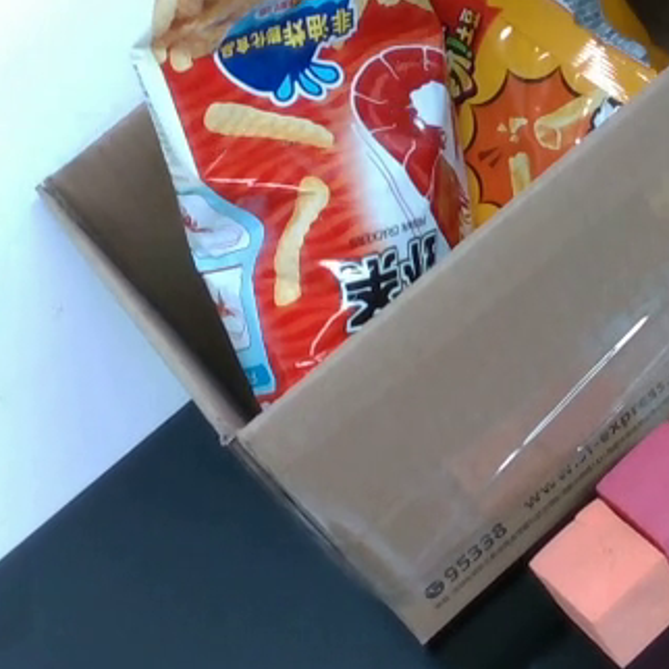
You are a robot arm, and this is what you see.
the orange block at (613, 584) grip opening: 50 millimetres
